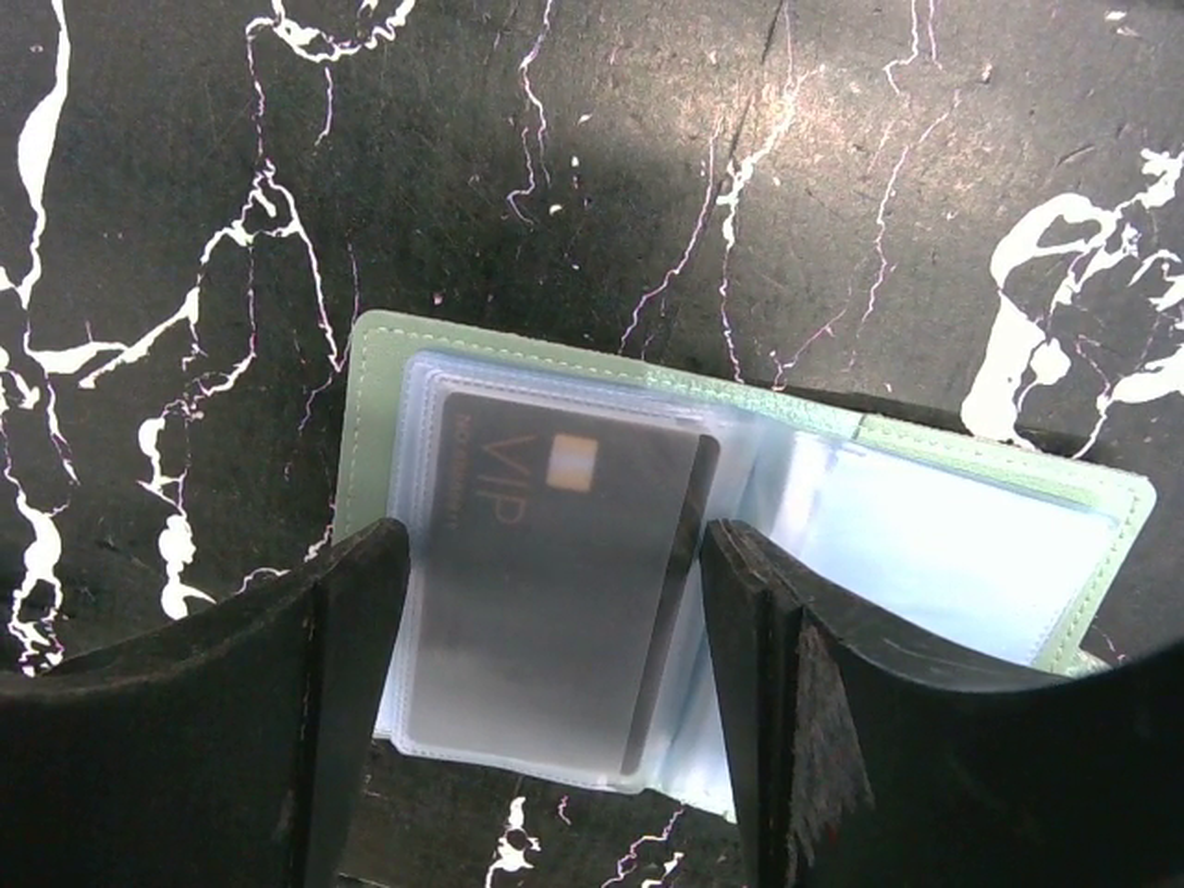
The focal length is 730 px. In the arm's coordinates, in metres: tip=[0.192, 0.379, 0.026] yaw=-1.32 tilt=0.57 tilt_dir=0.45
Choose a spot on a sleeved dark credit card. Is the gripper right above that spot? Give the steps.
Sleeved dark credit card: at (565, 522)
Where the gripper would land: (557, 523)
Offset right in the picture ≈ 0.001 m
Offset up in the picture ≈ 0.001 m
Picture right, in the arm's axes = (cos(yaw), sin(yaw)) = (cos(-1.32), sin(-1.32)) = (0.248, -0.969)
Picture up, in the arm's axes = (-sin(yaw), cos(yaw)) = (0.969, 0.248)
Move = offset right × picture right + offset up × picture up = 0.001 × (0.248, -0.969) + 0.001 × (0.969, 0.248) = (0.001, -0.001) m
Target = tip + move = (0.192, 0.379) + (0.001, -0.001) = (0.193, 0.378) m
Length of the move = √(0.001² + (-0.001)²) = 0.001 m
Lined up (within 0.02 m)? 0.001 < 0.02, so yes
